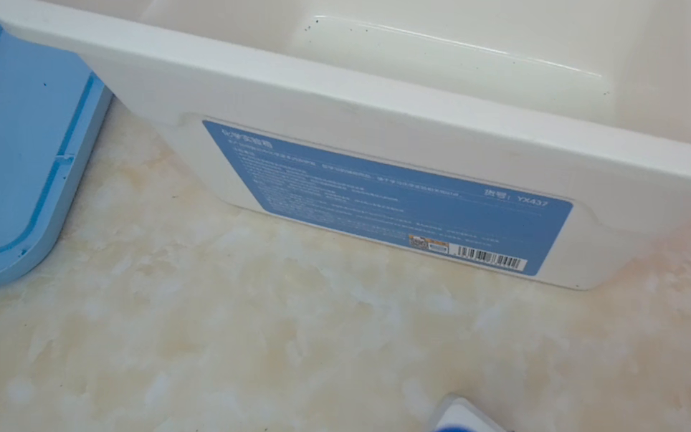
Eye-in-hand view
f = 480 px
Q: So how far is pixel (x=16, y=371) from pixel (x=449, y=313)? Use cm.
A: 25.5
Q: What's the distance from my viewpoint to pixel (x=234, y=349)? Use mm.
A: 318
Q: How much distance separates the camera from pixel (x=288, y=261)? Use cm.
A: 33.8
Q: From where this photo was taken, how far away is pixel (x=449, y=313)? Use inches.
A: 12.0
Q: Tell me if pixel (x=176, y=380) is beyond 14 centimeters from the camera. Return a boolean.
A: True
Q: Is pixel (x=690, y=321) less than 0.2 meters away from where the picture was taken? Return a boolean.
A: False
